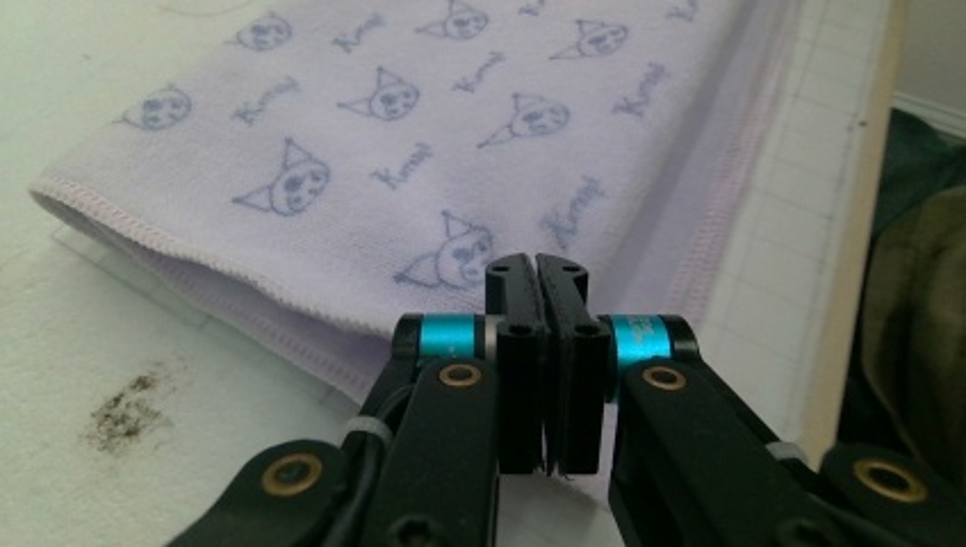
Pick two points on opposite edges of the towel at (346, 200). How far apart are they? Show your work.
True size ≈ 22.6 cm
Opposite edges: (39, 200), (737, 200)
Apparent size = 737 − 39 = 698 px
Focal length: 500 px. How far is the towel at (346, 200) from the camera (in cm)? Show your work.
Depth = focal length × true size ÷ apparent size = 500 × 22.6 ÷ 698 = 16.2 cm
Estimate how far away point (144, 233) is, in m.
0.139
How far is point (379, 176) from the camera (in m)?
0.170
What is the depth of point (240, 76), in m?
0.191
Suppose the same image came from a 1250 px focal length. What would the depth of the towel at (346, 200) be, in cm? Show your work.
Depth = focal length × true size ÷ apparent size = 1250 × 22.6 ÷ 698 = 40.5 cm
